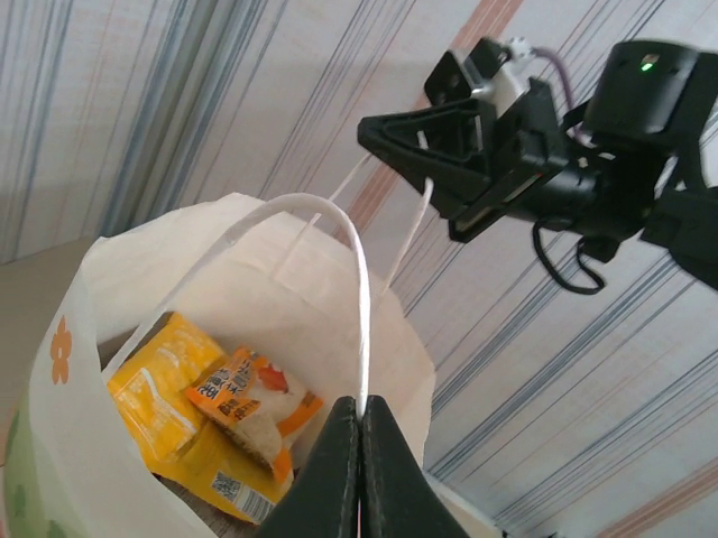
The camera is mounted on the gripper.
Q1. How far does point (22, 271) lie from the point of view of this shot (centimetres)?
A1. About 46.7 centimetres

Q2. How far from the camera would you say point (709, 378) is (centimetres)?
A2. About 48.1 centimetres

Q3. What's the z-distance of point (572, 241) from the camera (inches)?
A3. About 18.5 inches

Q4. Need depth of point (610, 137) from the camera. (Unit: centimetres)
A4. About 28.8 centimetres

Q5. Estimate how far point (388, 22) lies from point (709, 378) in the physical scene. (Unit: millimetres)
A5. About 520 millimetres

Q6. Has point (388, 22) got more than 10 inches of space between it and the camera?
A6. Yes

